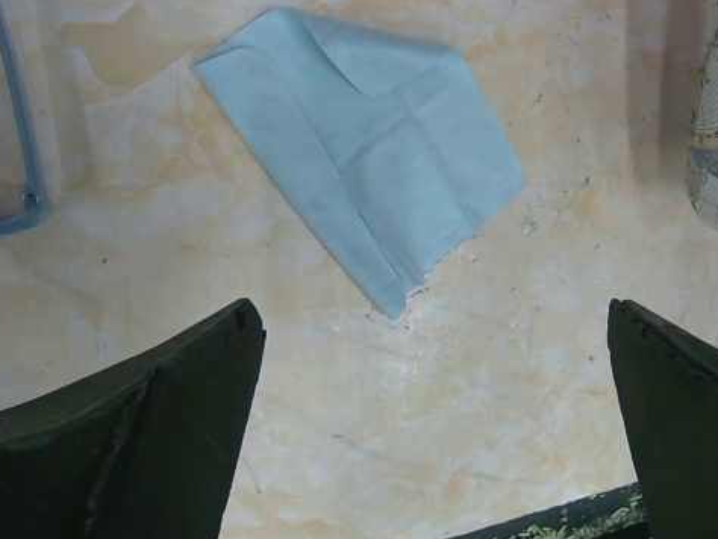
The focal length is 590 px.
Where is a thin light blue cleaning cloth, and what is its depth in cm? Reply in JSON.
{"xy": [374, 132], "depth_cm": 26.9}
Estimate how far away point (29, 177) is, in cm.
21.7
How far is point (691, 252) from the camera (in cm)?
36.4
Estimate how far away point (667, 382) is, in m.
0.110
